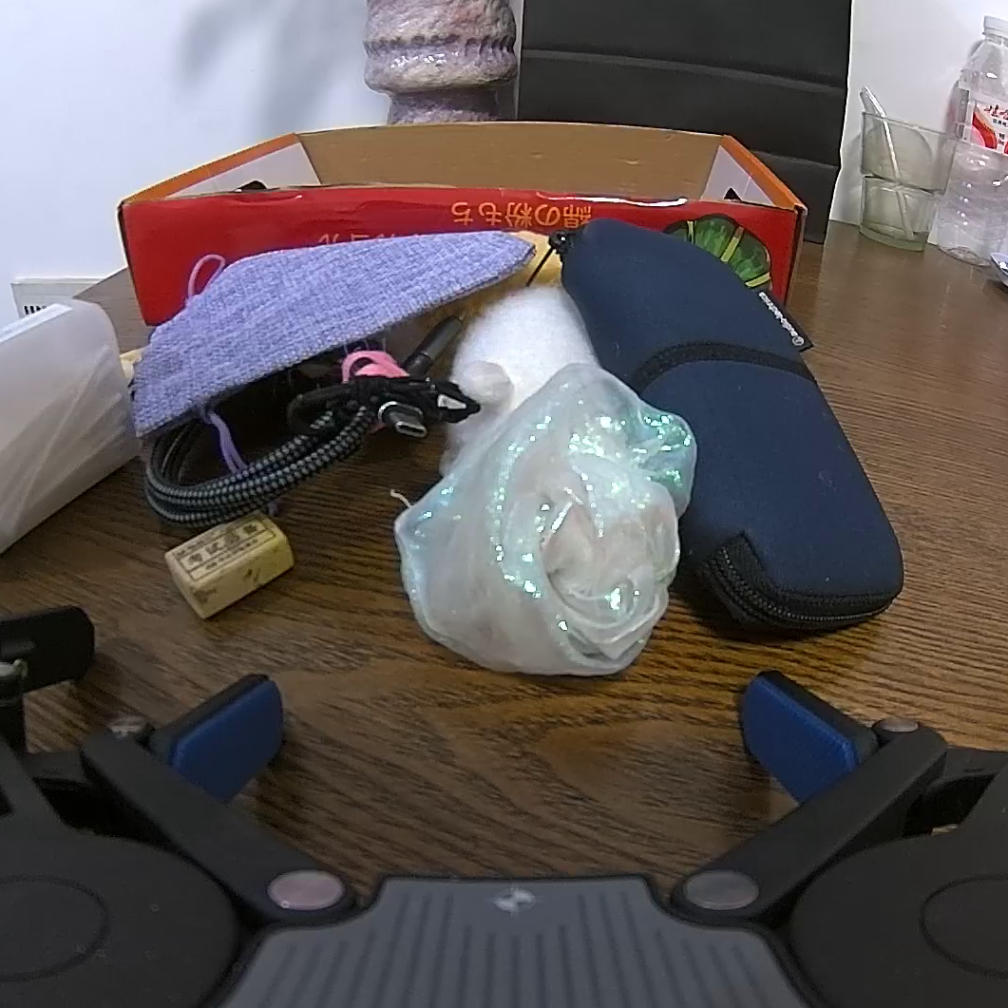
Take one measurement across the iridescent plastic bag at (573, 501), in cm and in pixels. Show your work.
True size ≈ 6.6 cm
Opposite edges: (471, 660), (640, 398)
Size in pixels = √((640 - 471)² + (660 - 398)²) = 312 px
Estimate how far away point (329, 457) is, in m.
0.185
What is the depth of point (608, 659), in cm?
13.6
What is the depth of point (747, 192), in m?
0.339
